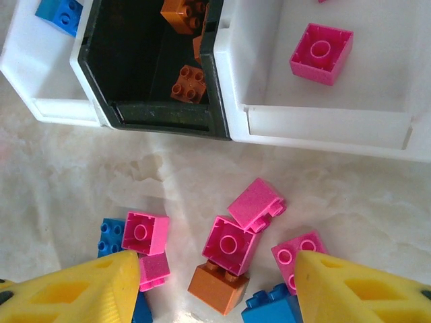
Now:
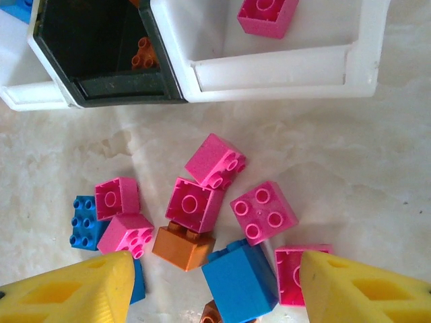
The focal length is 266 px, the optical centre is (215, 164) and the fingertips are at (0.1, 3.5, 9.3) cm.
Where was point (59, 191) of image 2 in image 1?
[81, 207]
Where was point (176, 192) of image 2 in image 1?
[215, 230]
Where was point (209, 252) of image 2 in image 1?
[243, 293]
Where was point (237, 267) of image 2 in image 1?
[280, 319]
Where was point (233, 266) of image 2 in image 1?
[276, 317]
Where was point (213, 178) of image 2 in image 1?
[256, 223]
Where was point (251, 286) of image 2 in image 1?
out of view
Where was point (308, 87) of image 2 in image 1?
[365, 147]
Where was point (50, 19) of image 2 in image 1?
[95, 43]
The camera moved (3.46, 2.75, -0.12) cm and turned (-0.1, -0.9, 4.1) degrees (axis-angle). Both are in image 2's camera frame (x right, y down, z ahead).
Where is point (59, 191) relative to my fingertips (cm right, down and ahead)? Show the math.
Same point in image 1: (81, 207)
Lens distortion: small
Without the rotation = (81, 207) rotated by (0.1, 0.9, -4.1) degrees = (90, 215)
Disparity in x = 90 − 59 = 31 px
Pixels from centre = 90 − 215 = -125 px
Depth = (focal length × move right − pixels from centre × move ahead) / disparity = (266 × 3.46 − (-125) × (-0.12)) / 31 = (920.36 − 15) / 31 = 905.36 / 31 = 29.2 cm
Right of the camera ≈ -17.3 cm
Down from the camera ≈ 3.0 cm
Offset = (right, down, depth) − fingertips = (-17.3, 3.0, 29.2) − (0.1, 3.5, 9.3) = (-17.4, -0.5, 19.9) cm
Between the fingers? no
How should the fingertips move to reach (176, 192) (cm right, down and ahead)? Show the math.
Same point in image 1: (215, 230)
Lens distortion: small
Without the rotation = (215, 230) rotated by (0.1, 0.9, -4.1) degrees = (224, 229)
Disparity in x = 224 − 176 = 48 px
Pixels from centre = 224 − 215 = 9 px
Depth = (focal length × move right − pixels from centre × move ahead) / disparity = (266 × 3.46 − 9 × (-0.12)) / 48 = (920.36 − (-1.08)) / 48 = 921.44 / 48 = 19.2 cm
Right of the camera = (x − centre x) × depth / focal length = (176 − 215) × 19.2 / 266 = -2.8 cm
Down from the camera = (y − centre y) × depth / focal length = (192 − 164) × 19.2 / 266 = 2.0 cm
Offset = (right, down, depth) − fingertips = (-2.8, 2.0, 19.2) − (0.1, 3.5, 9.3) = (-2.9, -1.5, 9.9) cm
Between the fingers? no
